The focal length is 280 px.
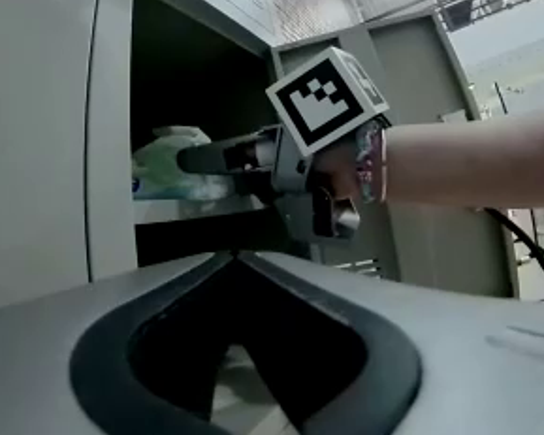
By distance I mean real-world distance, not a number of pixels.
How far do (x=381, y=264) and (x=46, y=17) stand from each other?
417 mm

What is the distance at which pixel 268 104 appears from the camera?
0.385m

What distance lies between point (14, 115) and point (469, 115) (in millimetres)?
462

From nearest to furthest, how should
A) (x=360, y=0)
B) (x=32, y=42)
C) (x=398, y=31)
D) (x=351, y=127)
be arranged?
(x=32, y=42)
(x=351, y=127)
(x=398, y=31)
(x=360, y=0)

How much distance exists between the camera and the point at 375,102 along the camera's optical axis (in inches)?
8.43

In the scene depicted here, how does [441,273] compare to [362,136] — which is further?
[441,273]

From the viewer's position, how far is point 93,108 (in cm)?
14.1

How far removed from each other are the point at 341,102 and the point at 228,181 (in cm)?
17.1

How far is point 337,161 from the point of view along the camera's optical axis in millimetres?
243

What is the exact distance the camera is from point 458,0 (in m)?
3.403

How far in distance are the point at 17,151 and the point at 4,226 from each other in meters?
0.037

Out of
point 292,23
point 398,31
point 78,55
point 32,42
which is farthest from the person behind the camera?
point 292,23

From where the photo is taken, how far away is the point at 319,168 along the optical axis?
0.809 ft

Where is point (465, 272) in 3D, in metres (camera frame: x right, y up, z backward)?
(0.248, -0.083, -0.353)

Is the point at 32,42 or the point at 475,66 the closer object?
the point at 32,42

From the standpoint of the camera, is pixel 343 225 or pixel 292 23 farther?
pixel 292 23

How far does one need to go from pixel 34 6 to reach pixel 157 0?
0.152 metres

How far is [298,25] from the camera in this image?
1739 mm

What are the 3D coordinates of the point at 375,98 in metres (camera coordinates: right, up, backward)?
(0.090, 0.094, -0.220)

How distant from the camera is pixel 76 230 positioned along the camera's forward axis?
13.4 centimetres

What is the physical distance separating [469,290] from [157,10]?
0.510 m

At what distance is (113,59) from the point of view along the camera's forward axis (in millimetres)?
152

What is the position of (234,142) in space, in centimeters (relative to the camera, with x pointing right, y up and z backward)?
(-3.5, 6.9, -25.6)
